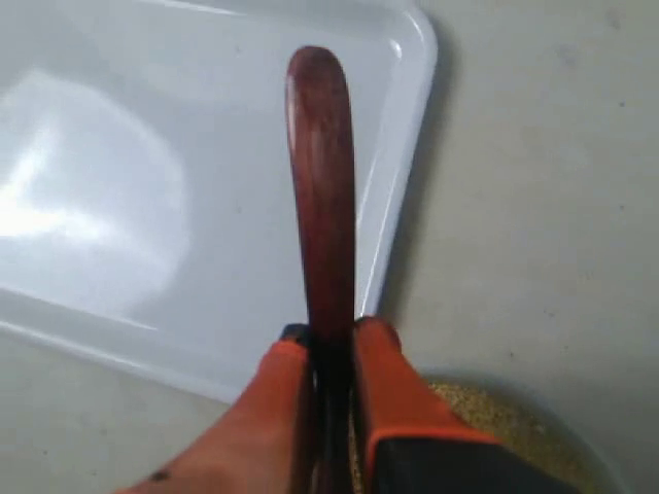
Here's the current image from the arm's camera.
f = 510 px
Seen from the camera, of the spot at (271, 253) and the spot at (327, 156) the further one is the spot at (271, 253).
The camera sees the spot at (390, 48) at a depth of 9.5 inches.
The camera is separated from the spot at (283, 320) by 9.0 inches.
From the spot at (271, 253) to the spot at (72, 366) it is 4.3 inches.
